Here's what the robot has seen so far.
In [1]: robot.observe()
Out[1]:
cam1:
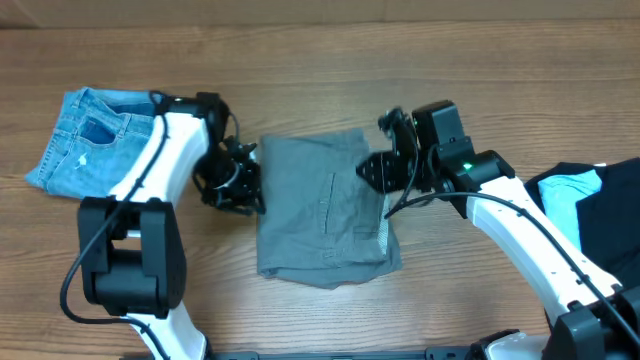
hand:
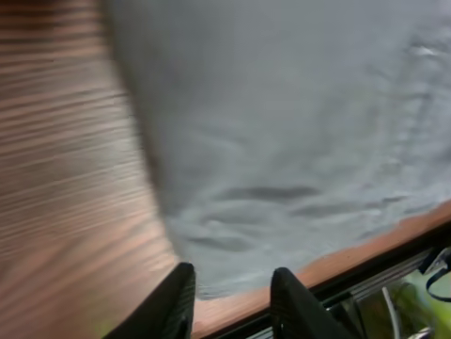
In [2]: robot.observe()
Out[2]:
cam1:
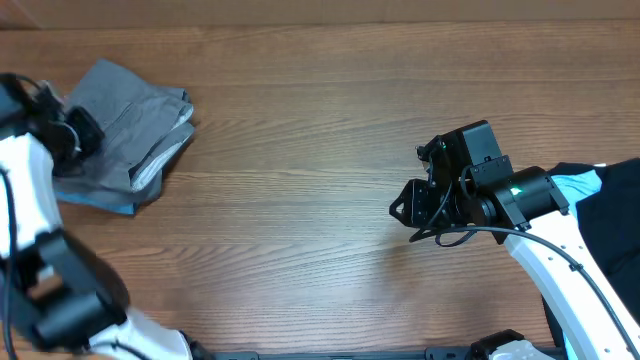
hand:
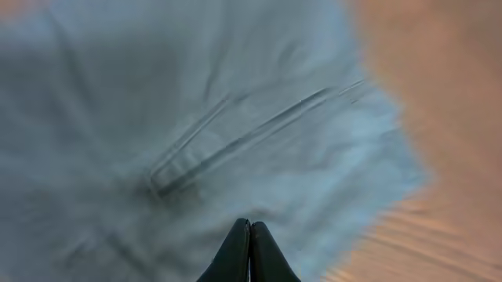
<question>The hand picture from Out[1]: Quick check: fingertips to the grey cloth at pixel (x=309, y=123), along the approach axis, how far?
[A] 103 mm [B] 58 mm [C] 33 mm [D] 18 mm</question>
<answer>[A] 103 mm</answer>
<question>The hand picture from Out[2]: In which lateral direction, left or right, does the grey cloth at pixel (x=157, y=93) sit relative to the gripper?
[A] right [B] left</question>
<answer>[B] left</answer>
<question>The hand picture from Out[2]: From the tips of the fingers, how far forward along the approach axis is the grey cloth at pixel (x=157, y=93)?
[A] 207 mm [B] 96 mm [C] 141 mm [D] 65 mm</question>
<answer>[C] 141 mm</answer>
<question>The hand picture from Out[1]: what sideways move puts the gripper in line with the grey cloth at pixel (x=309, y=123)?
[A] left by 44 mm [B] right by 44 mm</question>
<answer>[B] right by 44 mm</answer>
